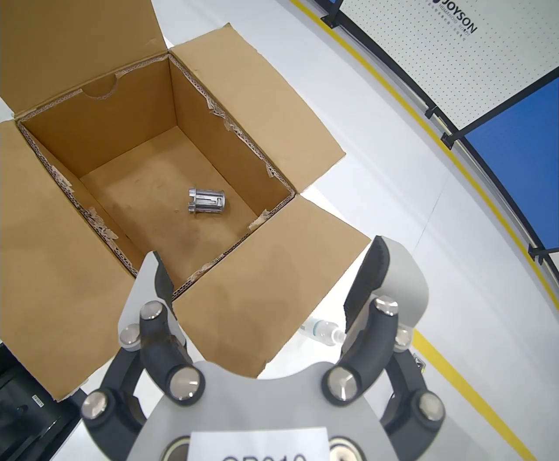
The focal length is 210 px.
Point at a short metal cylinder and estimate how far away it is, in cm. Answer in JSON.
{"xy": [204, 201], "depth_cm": 39.1}
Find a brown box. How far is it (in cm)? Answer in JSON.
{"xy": [125, 122], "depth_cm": 35.7}
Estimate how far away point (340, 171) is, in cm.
132.7
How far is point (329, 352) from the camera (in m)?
0.436
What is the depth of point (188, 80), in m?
0.318
